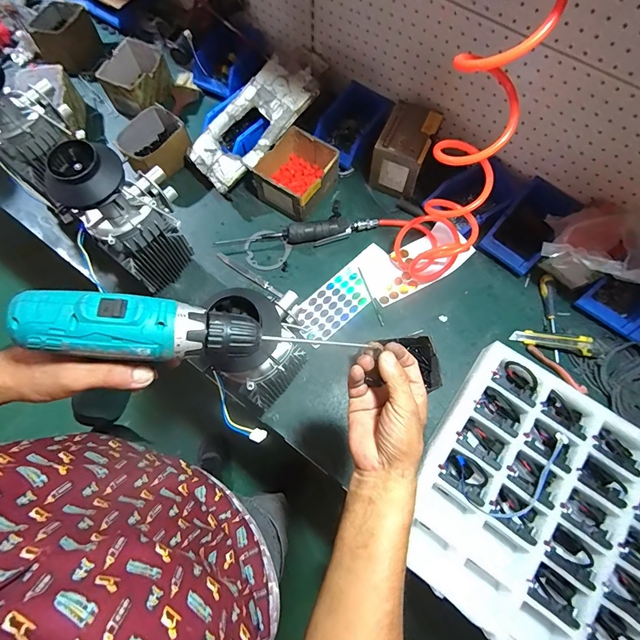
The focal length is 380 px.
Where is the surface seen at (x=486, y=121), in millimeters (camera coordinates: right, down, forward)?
(357, -427, 814)

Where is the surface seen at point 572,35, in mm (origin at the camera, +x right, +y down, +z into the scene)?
(393, -445, 592)

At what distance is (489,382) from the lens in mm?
705

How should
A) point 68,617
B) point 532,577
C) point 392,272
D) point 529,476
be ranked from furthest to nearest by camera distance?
point 392,272, point 529,476, point 532,577, point 68,617

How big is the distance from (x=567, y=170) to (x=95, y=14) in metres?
1.269

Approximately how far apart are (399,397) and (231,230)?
644 millimetres

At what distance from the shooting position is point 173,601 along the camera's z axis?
0.730ft

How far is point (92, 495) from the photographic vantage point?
0.288 metres

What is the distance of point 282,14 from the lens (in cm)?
92.5

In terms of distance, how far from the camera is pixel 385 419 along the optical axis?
37.6 cm

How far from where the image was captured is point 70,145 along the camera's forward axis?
1.804 feet

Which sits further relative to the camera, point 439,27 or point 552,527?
point 439,27

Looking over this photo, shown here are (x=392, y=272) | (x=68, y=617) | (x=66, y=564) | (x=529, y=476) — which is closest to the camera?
(x=68, y=617)

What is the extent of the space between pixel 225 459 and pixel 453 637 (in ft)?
3.350

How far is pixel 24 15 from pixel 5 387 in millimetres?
1237

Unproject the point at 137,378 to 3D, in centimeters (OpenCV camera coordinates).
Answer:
(-16.0, 5.1, 33.3)

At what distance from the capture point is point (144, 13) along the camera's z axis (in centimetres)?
104.1

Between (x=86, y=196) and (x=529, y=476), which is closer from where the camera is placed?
(x=86, y=196)

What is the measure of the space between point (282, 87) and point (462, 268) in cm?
56.7

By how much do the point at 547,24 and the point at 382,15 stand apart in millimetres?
517

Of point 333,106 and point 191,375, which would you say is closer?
point 333,106

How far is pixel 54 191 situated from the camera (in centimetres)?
53.7

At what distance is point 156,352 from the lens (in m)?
0.310
